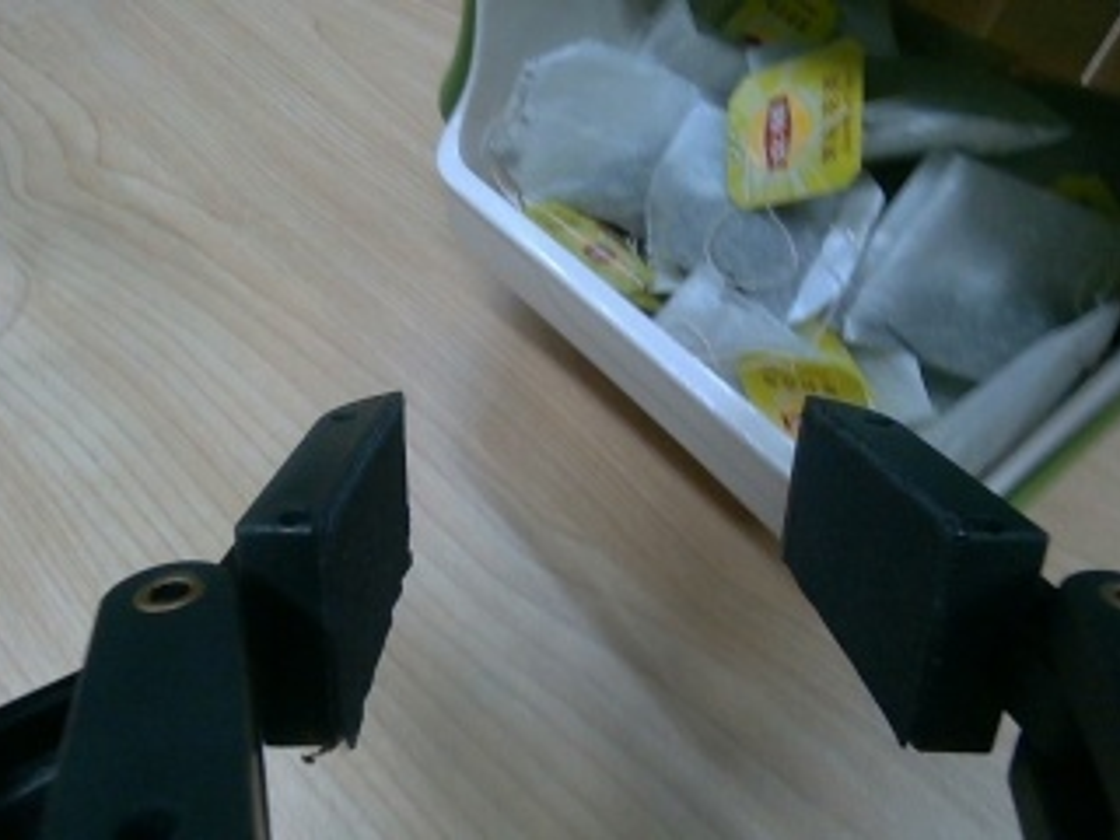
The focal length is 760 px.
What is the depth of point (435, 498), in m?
0.193
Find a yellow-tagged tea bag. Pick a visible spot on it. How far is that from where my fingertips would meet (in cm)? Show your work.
Where the fingertips would meet: at (584, 463), depth ≈ 11.2 cm
Yellow-tagged tea bag: at (796, 103), depth ≈ 15.3 cm
Ahead = object depth - fingertip depth = 15.3 - 11.2 = 4.1 cm
Right of the fingertips ≈ 4.6 cm
Down from the fingertips ≈ -7.0 cm
Total distance = √(ahead² + right² + down²) = √(4.1² + 4.6² + (-7.0)²) = 9.3 cm
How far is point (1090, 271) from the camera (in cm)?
14.7
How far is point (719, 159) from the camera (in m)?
0.169
